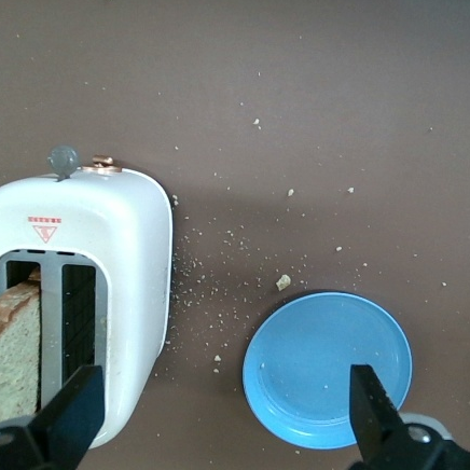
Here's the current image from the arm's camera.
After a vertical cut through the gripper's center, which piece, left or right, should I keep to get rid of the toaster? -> right
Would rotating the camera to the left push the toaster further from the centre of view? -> no
